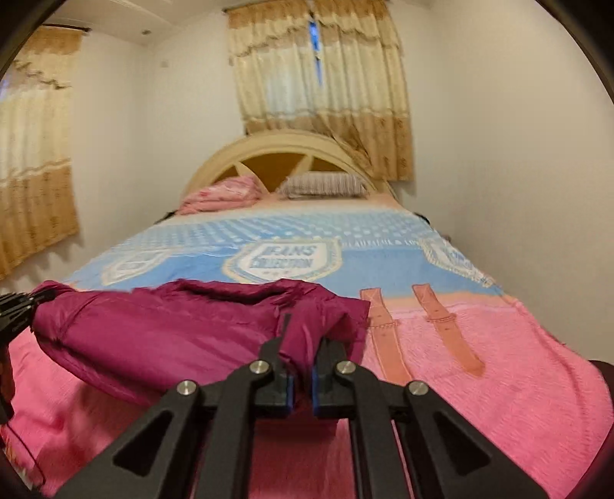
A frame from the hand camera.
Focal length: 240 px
**Question:** What's the camera depth reading for point [337, 404] (metres)?
**Answer:** It's about 0.07 m away.

**Question:** Please identify which of point [175, 268] and point [368, 157] is nearest the camera.
**Answer:** That's point [175, 268].

**Question:** What's the depth of point [214, 110] in this frame (metres)?
**Answer:** Around 1.63 m.

**Question:** Need depth of point [456, 198] from the camera. (in metres)
**Answer:** Approximately 1.60 m.

**Question:** Ranking point [374, 215] and point [175, 160] by distance from the camera, which comes out farther?
**Answer:** It's point [175, 160].

**Question:** Work out how far point [337, 404] is from point [456, 198]. (in metres)
**Answer:** About 2.09 m, straight-line.

